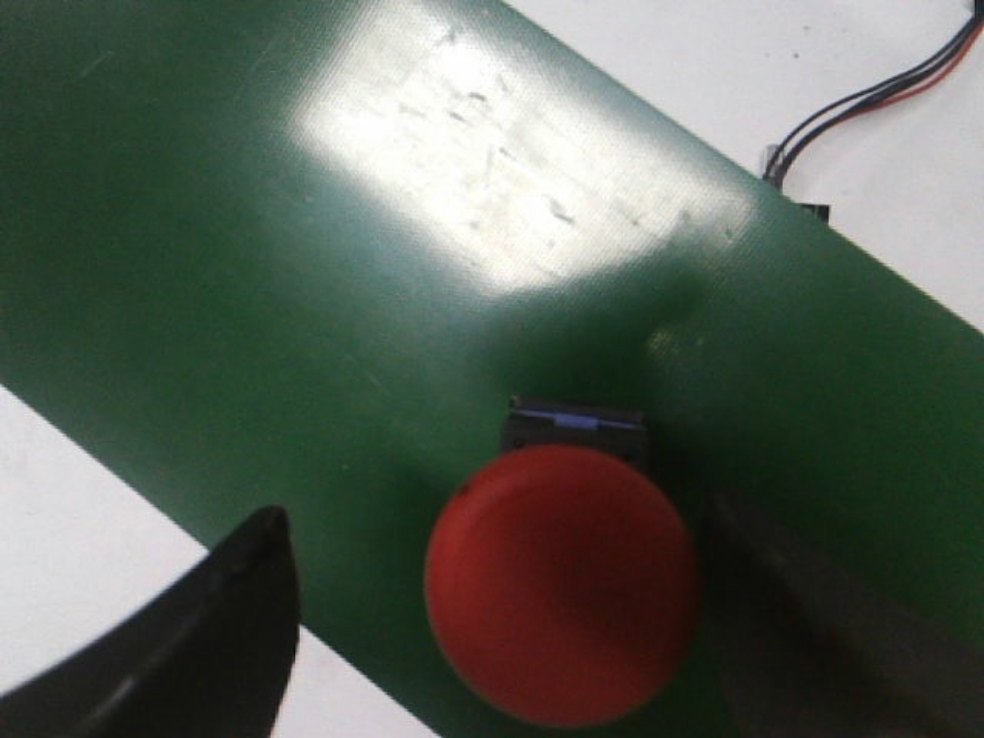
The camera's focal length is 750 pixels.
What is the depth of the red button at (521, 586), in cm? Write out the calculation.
True size ≈ 4.0 cm
Edges: (425, 586), (697, 586)
Apparent size = 697 − 425 = 272 px
Depth = focal length × true size ÷ apparent size = 750 × 4.0 ÷ 272 = 11.0 cm
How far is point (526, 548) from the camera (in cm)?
10.8
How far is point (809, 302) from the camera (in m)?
0.159
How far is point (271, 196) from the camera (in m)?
0.166
